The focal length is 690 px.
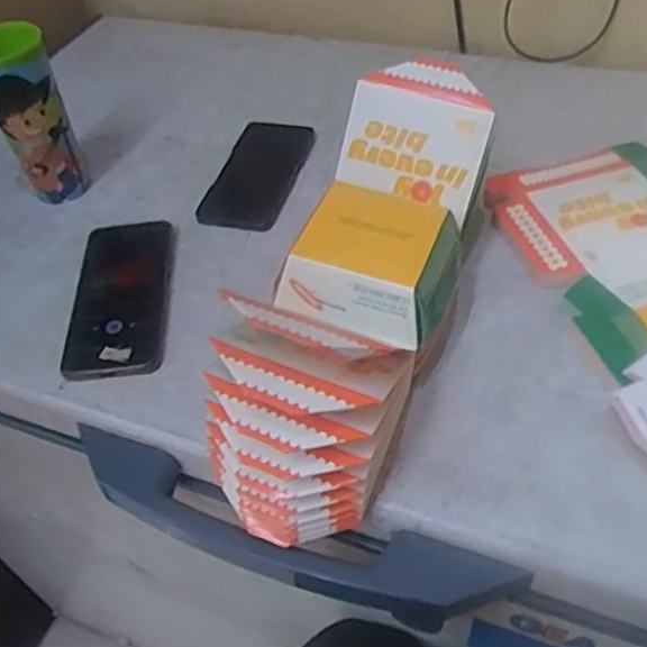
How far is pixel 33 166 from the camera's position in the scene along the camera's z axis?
0.649m

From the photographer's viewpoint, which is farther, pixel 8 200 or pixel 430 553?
pixel 8 200

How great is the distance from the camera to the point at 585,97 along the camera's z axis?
2.469 ft

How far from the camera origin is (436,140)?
1.713ft

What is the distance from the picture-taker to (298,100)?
2.650ft

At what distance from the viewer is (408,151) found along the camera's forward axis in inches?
20.97

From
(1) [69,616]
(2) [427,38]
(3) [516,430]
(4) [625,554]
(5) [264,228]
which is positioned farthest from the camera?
(1) [69,616]

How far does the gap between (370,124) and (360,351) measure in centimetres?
23.7

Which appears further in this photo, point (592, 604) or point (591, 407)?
point (591, 407)

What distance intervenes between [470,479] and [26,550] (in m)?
0.861

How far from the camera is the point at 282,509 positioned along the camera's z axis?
0.417 metres

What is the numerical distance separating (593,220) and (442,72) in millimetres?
190

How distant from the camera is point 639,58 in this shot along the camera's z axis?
784 mm

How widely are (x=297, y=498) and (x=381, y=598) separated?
102 mm

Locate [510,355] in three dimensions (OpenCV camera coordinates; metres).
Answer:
(0.142, 0.024, 0.528)

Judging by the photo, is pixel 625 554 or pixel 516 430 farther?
pixel 516 430

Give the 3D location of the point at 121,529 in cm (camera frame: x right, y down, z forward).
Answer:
(-23.0, 23.5, 78.5)

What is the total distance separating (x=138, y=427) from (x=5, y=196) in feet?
1.158

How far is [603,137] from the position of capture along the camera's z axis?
70.2 centimetres

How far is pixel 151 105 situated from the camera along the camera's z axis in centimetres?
80.1

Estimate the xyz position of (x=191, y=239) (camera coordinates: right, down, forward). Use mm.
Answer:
(-121, -77, 633)

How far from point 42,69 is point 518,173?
1.423 feet

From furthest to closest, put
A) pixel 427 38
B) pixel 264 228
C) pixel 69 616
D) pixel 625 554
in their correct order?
1. pixel 69 616
2. pixel 427 38
3. pixel 264 228
4. pixel 625 554
